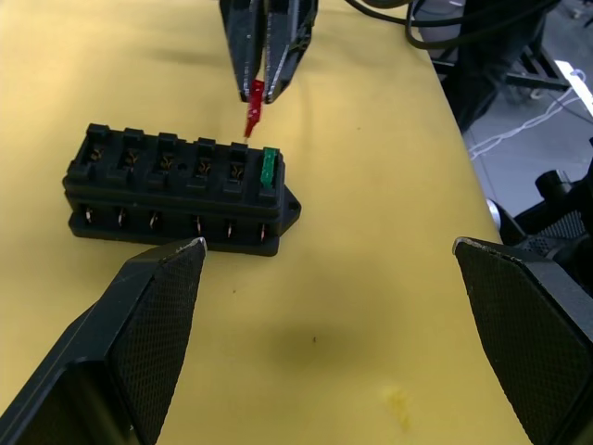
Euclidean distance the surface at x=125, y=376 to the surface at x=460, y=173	25 centimetres
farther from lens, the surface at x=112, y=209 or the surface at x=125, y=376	the surface at x=112, y=209
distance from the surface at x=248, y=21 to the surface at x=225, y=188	7 centimetres
